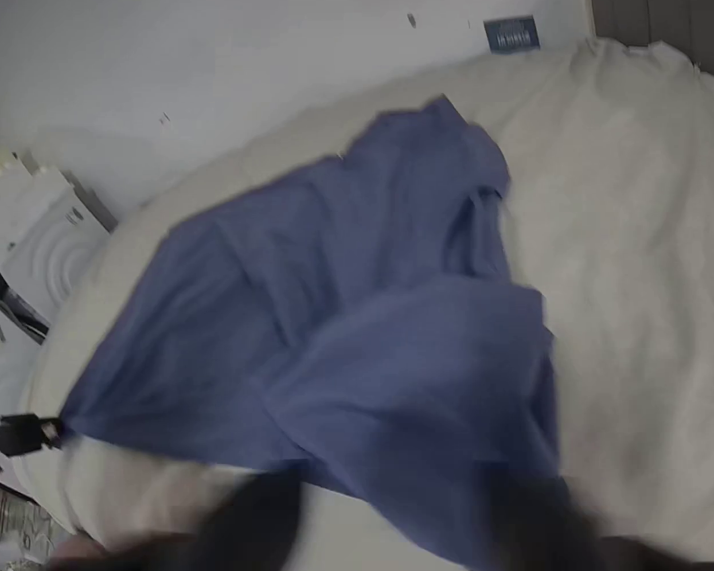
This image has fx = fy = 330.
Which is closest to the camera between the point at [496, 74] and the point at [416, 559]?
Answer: point at [416, 559]
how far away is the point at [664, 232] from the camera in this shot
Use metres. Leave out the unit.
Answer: 0.185
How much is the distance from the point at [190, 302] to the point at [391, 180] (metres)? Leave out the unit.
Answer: 0.279
